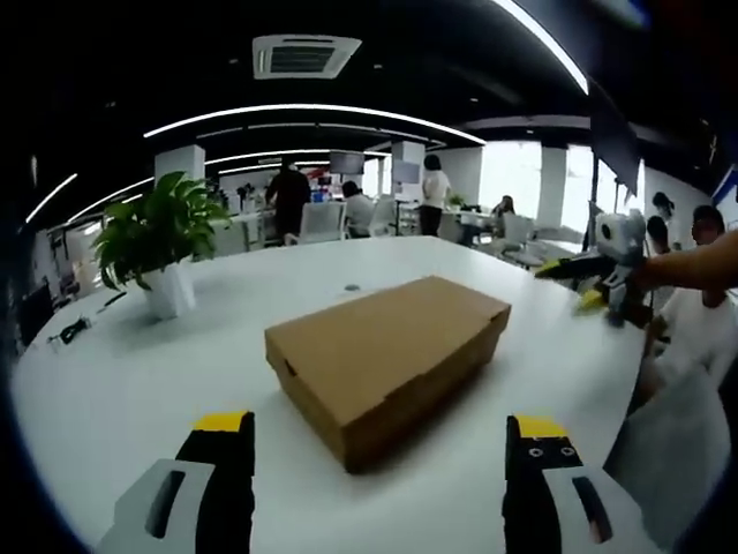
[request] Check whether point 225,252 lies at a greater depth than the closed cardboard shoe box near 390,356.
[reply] yes
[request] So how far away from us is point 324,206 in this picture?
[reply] 2.02 metres
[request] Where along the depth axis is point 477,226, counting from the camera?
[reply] 3.44 metres
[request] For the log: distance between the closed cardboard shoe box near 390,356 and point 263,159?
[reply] 6.84 metres
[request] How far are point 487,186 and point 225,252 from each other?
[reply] 4.84 metres
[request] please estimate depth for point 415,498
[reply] 0.17 metres
